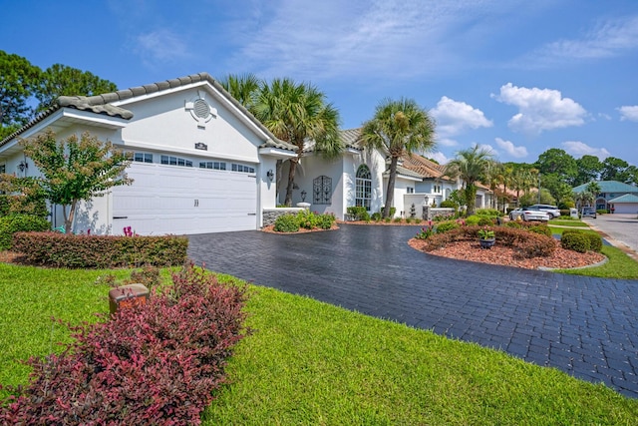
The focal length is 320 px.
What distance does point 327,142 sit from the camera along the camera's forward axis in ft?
61.6

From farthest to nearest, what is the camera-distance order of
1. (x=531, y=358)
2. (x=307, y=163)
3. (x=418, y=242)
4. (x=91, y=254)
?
(x=307, y=163) > (x=418, y=242) > (x=91, y=254) > (x=531, y=358)

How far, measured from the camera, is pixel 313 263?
27.2 feet

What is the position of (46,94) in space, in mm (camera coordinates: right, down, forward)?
(-21861, -9512, 25953)

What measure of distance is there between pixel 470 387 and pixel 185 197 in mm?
11522

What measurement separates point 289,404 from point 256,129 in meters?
13.0

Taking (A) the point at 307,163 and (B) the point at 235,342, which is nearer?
(B) the point at 235,342

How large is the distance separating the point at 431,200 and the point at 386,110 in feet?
30.3

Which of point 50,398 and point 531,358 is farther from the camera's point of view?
point 531,358

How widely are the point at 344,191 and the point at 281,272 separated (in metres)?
13.7

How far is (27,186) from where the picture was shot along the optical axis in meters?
7.92

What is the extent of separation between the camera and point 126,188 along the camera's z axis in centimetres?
1059

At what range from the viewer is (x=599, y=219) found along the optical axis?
1574 inches

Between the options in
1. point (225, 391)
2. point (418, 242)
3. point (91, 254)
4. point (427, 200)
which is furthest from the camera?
point (427, 200)

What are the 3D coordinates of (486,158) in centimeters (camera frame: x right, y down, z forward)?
(1413, -461, 2722)

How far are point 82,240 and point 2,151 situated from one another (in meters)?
11.0

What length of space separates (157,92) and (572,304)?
12.7 m

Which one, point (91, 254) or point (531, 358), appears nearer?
point (531, 358)

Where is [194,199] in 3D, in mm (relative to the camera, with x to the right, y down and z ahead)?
(-4796, -539, 12508)

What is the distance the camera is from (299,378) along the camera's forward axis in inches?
120

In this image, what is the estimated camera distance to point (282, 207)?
16.9m

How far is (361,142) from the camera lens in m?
21.6

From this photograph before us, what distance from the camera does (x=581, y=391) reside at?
292cm
